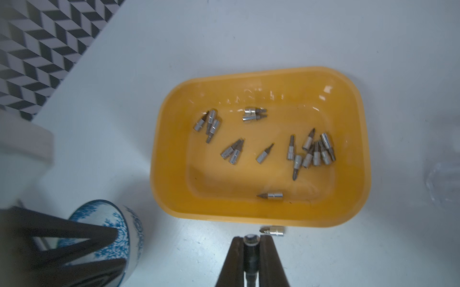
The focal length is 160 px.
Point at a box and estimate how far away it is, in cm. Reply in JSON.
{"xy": [358, 199], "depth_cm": 15.6}
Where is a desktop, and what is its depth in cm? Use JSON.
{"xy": [174, 49], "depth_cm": 31.7}
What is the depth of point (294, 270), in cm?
20.4
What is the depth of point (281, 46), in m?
0.27
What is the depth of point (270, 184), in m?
0.23
